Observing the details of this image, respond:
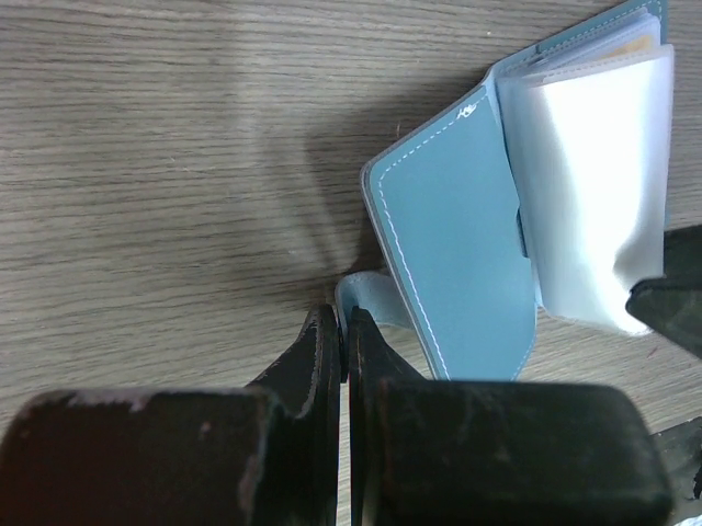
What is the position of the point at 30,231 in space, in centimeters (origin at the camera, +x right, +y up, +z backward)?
(-8.6, 0.9, -11.4)

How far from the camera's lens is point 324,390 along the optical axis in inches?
3.07

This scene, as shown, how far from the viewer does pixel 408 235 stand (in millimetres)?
113

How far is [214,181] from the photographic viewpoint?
0.127 m

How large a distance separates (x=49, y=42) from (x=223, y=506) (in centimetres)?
12.0

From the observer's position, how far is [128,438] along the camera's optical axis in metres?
0.031

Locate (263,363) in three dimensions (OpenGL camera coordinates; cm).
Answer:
(-3.2, -3.5, -15.4)

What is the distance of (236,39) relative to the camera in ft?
0.384

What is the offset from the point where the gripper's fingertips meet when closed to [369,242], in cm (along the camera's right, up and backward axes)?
(0.9, 2.6, -0.4)

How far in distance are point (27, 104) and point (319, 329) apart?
92 mm

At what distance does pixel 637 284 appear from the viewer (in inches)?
5.34

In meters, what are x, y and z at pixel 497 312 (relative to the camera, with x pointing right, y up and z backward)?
(0.050, -0.016, -0.148)

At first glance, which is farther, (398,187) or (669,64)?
(669,64)

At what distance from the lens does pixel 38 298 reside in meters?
0.120

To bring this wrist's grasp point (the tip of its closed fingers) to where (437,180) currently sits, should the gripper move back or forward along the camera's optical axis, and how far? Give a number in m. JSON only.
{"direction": "back", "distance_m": 0.031}

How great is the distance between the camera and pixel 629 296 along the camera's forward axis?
14.6cm

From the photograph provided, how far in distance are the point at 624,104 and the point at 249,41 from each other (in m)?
0.112

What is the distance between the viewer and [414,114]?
0.143 m

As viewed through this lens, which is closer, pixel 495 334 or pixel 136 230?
pixel 136 230

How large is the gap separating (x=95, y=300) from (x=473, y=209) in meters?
0.117

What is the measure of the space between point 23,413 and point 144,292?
0.104 meters

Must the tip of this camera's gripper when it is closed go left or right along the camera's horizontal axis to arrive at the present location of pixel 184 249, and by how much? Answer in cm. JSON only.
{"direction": "left", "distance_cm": 4.7}

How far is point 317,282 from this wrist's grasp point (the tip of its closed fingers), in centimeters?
1.5
